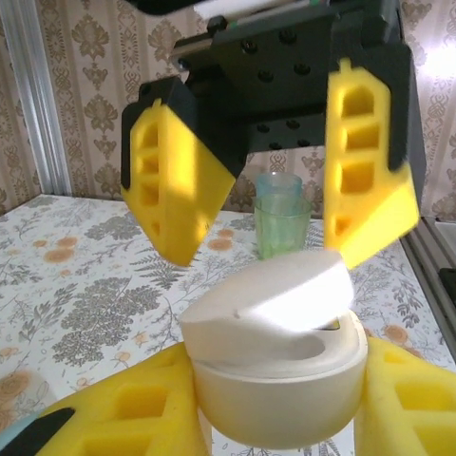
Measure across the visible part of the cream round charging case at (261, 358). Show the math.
Physical size ≈ 3.6 cm
Edge pixels: (195, 375), (364, 333)
Size in the image = √((364 - 195)² + (375 - 333)²) = 174 px
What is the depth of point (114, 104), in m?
0.711
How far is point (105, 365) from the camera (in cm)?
36.9
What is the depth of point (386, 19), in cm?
11.3
